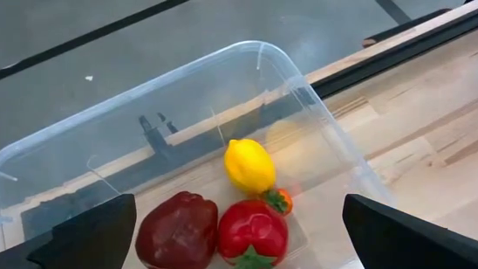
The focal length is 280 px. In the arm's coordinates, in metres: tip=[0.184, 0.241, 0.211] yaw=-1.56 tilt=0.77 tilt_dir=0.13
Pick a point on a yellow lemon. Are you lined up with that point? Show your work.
Yellow lemon: pixel (249, 164)
Spot straight below the gripper: (250, 252)
Gap right in the image: about 0.003 m
Gap up in the image: about 0.089 m
Image right, in the arm's axes = (cos(yaw), sin(yaw)) = (cos(-1.56), sin(-1.56)) = (0.011, -1.000)
Image up, in the arm's axes = (-sin(yaw), cos(yaw)) = (1.000, 0.011)
Move = gap right * image right + gap up * image up = 0.003 * (0.011, -1.000) + 0.089 * (1.000, 0.011) = (0.089, -0.002) m
New position = tip + move = (0.184, 0.241) + (0.089, -0.002) = (0.273, 0.239) m
Distance to move = sqrt(0.089^2 + (-0.002)^2) = 0.089 m
Lined up (within 0.02 m)? 0.089 >= 0.02, so no
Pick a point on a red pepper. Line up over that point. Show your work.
Red pepper: pixel (252, 233)
Spot straight below the gripper: (250, 252)
Gap right in the image: about 0.002 m
Gap up in the image: about 0.016 m
Image right, in the arm's axes = (cos(yaw), sin(yaw)) = (cos(-1.56), sin(-1.56)) = (0.011, -1.000)
Image up, in the arm's axes = (-sin(yaw), cos(yaw)) = (1.000, 0.011)
Move = gap right * image right + gap up * image up = 0.002 * (0.011, -1.000) + 0.016 * (1.000, 0.011) = (0.016, -0.002) m
New position = tip + move = (0.184, 0.241) + (0.016, -0.002) = (0.200, 0.239) m
Distance to move = sqrt(0.016^2 + (-0.002)^2) = 0.016 m
Lined up to begin with (within 0.02 m)? 0.016 < 0.02, so yes
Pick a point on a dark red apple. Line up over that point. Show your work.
Dark red apple: pixel (178, 233)
Spot straight below the gripper: (250, 252)
Gap right in the image: about -0.065 m
Gap up in the image: about 0.017 m
Image right, in the arm's axes = (cos(yaw), sin(yaw)) = (cos(-1.56), sin(-1.56)) = (0.011, -1.000)
Image up, in the arm's axes = (-sin(yaw), cos(yaw)) = (1.000, 0.011)
Move = gap right * image right + gap up * image up = -0.065 * (0.011, -1.000) + 0.017 * (1.000, 0.011) = (0.016, 0.065) m
New position = tip + move = (0.184, 0.241) + (0.016, 0.065) = (0.200, 0.306) m
Distance to move = sqrt(0.016^2 + 0.065^2) = 0.067 m
Lined up to begin with (within 0.02 m)? 0.067 >= 0.02, so no
